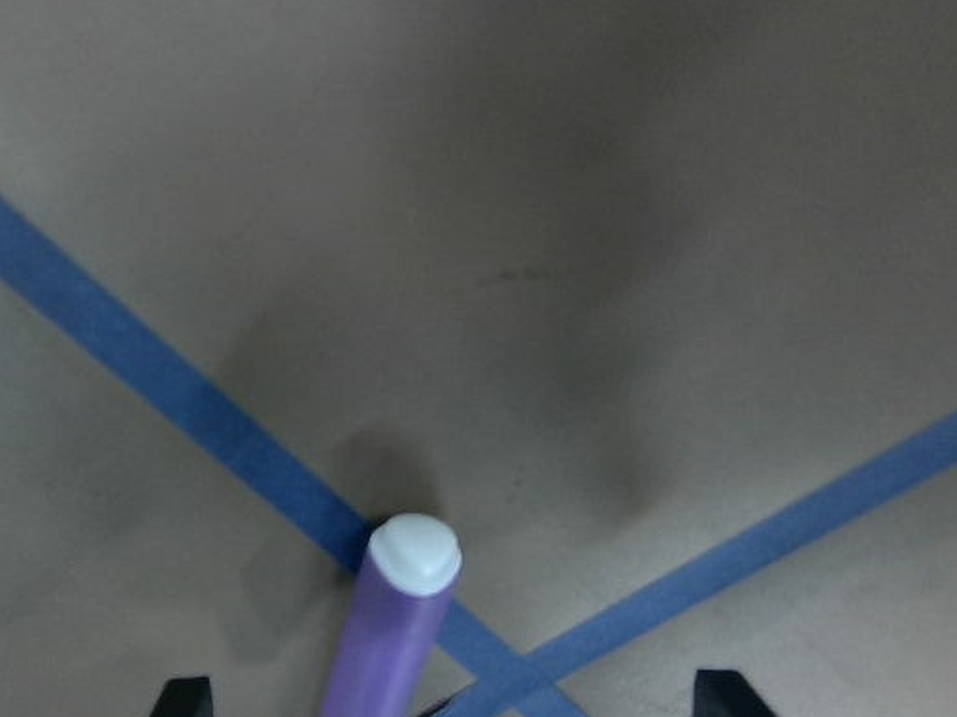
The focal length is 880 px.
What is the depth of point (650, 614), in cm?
16.3
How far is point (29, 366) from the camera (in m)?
0.134
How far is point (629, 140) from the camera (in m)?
0.116
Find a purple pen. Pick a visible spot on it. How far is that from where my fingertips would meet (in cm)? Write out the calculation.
Where the fingertips would meet: pixel (448, 700), depth ≈ 16.0 cm
Purple pen: pixel (410, 563), depth ≈ 14.0 cm
Ahead = object depth - fingertip depth = 14.0 - 16.0 = -2.0 cm
Right of the fingertips ≈ -0.8 cm
Down from the fingertips ≈ -2.9 cm
Straight-line distance = sqrt(ahead^2 + right^2 + down^2) = sqrt((-2.0)^2 + (-0.8)^2 + (-2.9)^2) = 3.6 cm
